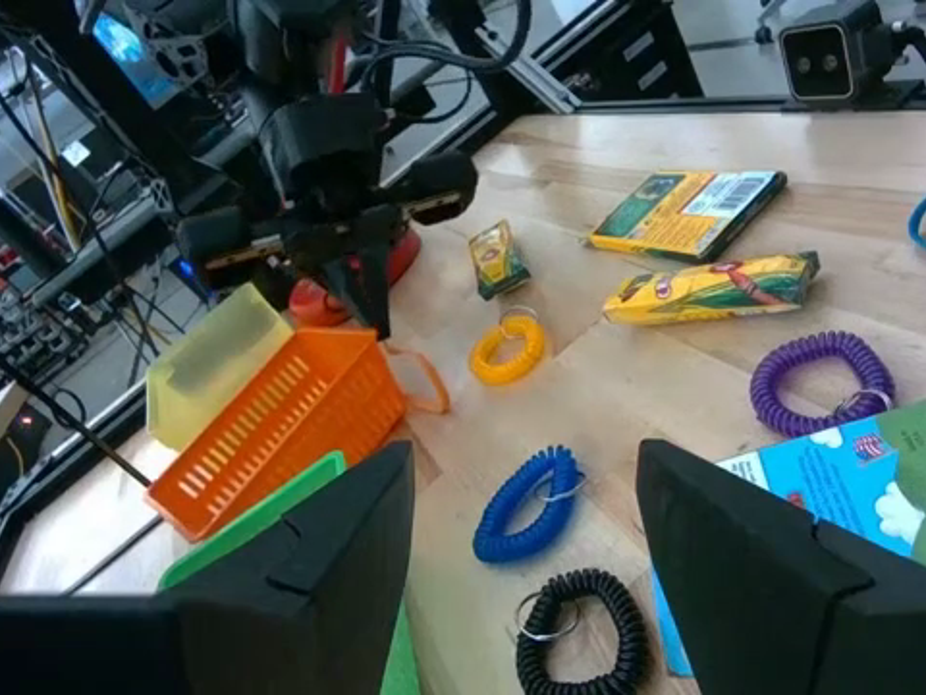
tool-frame move to the black coil	Right by 1 in, then down by 4 in, then forward by 4 in.
side shift to align with the yellow crayon box near [743, 288]	Right by 4 in.
tool tip to the yellow crayon box near [743, 288] along axis	7 in.
